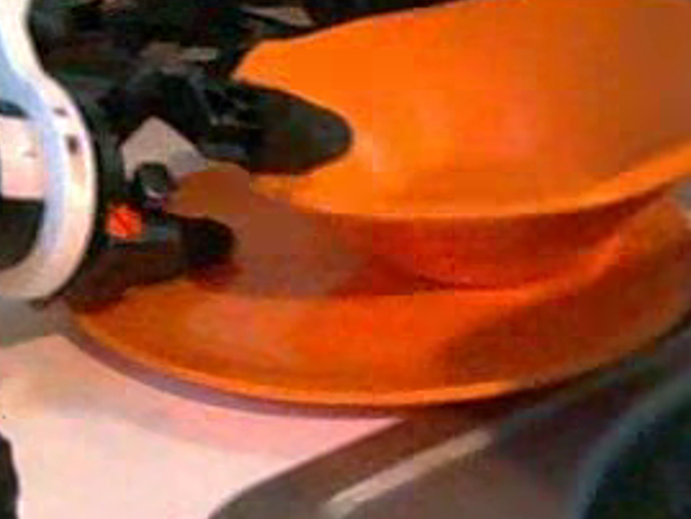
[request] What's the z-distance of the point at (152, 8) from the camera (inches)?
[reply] About 24.3 inches
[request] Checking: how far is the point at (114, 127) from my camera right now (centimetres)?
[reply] About 31.7 centimetres
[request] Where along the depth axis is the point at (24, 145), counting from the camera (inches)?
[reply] About 11.1 inches
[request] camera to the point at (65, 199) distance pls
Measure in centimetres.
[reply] About 28.3 centimetres
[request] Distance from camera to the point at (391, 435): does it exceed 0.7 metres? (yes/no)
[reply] No
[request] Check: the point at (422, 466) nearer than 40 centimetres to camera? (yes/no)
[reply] Yes
